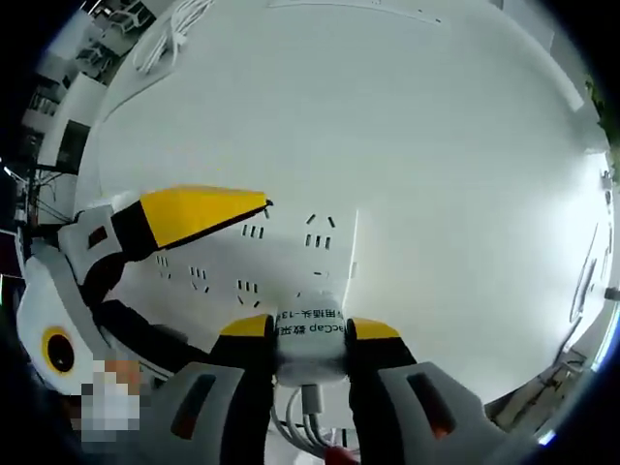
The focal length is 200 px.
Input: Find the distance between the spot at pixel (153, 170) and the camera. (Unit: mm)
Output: 179
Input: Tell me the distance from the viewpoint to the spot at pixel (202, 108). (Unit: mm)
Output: 172
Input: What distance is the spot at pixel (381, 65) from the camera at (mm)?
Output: 152
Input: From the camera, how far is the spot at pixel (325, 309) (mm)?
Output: 100
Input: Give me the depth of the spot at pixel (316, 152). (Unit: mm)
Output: 160
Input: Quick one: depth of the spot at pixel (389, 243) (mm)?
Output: 155
